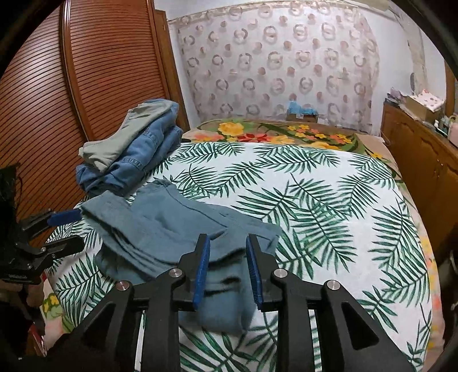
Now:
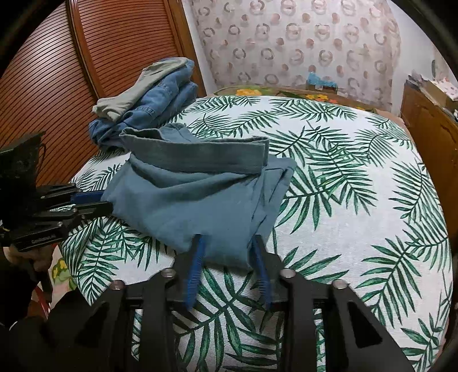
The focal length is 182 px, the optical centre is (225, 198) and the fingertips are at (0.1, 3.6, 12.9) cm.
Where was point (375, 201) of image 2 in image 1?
[354, 257]
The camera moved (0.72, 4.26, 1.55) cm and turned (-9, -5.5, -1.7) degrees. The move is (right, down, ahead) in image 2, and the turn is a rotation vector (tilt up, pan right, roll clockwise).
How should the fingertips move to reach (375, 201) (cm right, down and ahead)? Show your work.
Same point in image 1: (354, 257)
Lens distortion: too large to triangulate
Depth ≈ 13.2 cm
Right of the camera ≈ 14.7 cm
Down from the camera ≈ 0.3 cm
From the fingertips = (right, down, depth) - fingertips = (14.7, 0.3, 13.2) - (0.1, 3.6, 12.9) = (14.6, -3.3, 0.3) cm
Between the fingers? no
